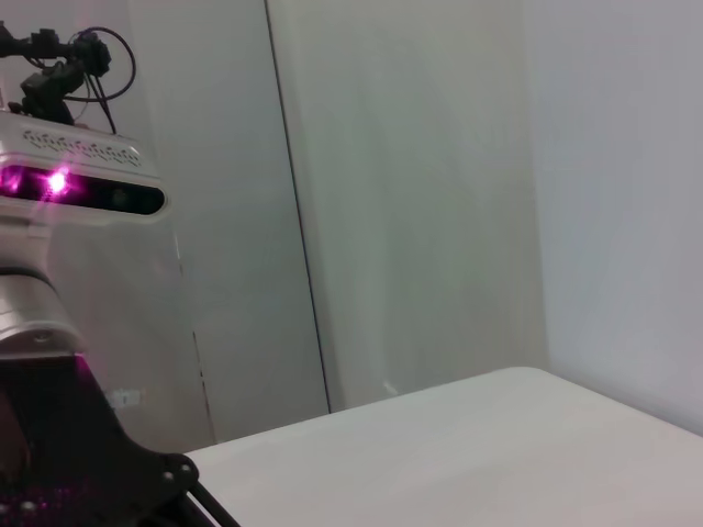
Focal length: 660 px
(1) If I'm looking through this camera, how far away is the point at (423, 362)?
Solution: around 53.0 in
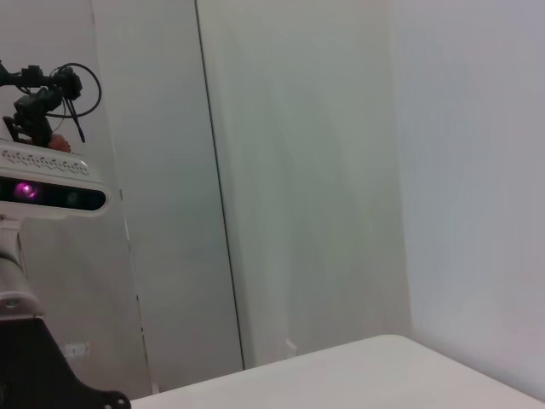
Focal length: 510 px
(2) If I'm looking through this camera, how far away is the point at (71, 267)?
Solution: around 67.3 in
